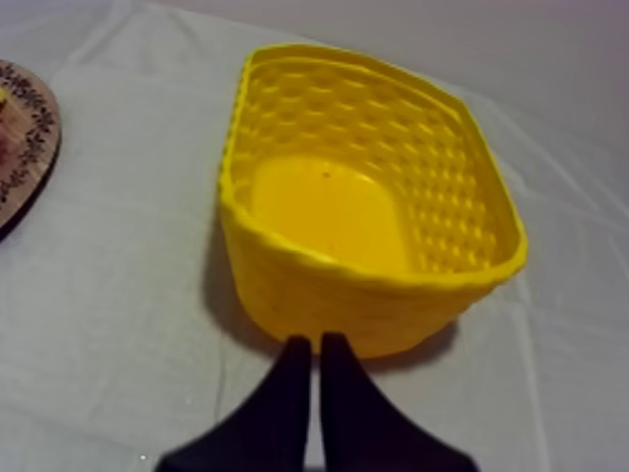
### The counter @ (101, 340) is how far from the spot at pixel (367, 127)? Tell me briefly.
About 10.4 inches, straight-line.

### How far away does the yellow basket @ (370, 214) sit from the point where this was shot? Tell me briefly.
Somewhere near 15.5 inches.

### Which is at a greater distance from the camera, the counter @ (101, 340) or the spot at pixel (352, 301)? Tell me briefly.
The counter @ (101, 340), it's more distant.

